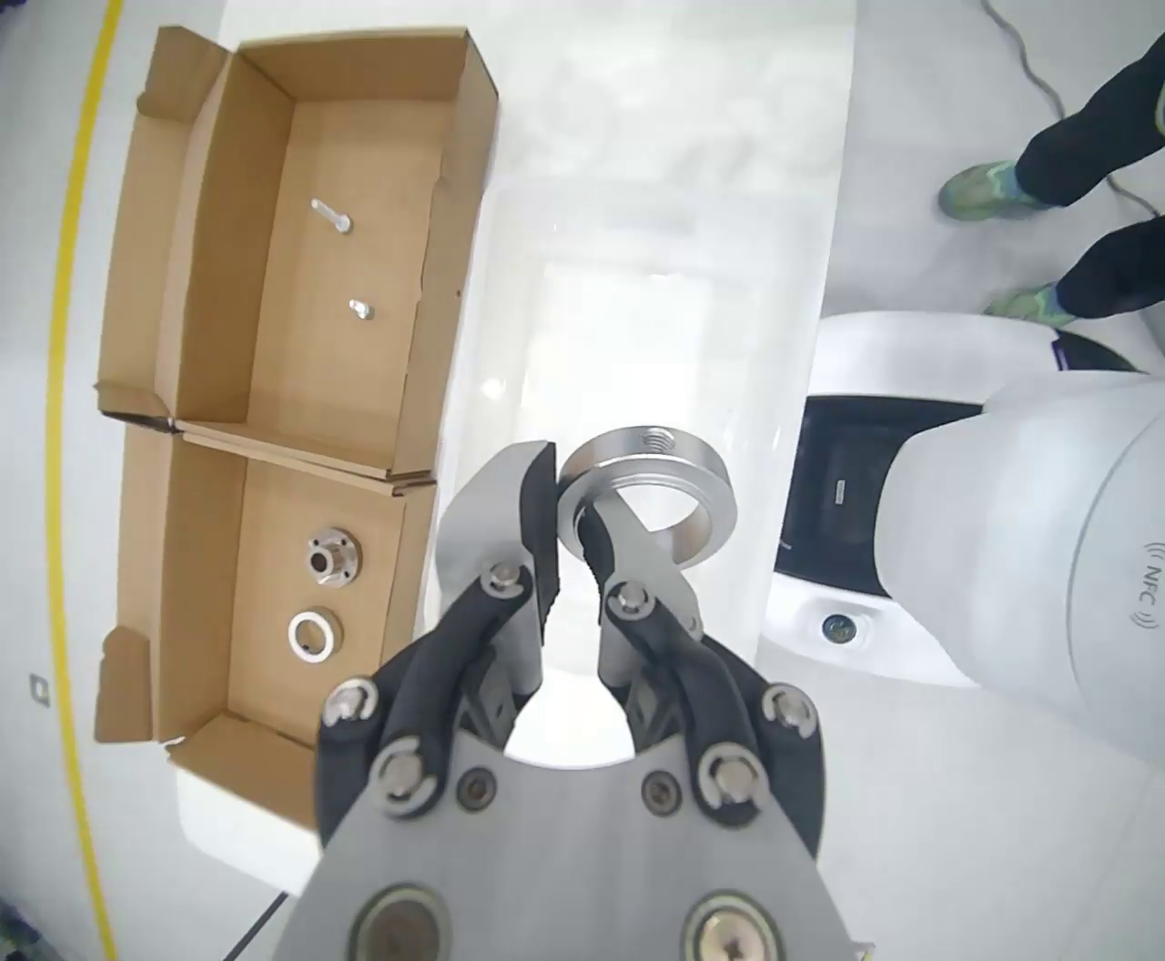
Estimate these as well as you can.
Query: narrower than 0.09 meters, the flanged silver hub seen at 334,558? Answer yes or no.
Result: Yes.
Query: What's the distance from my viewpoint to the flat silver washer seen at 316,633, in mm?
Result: 416 millimeters.
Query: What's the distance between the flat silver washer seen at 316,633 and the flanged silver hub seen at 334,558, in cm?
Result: 9.2 centimeters.
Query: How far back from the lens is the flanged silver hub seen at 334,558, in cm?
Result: 38.5 centimeters.
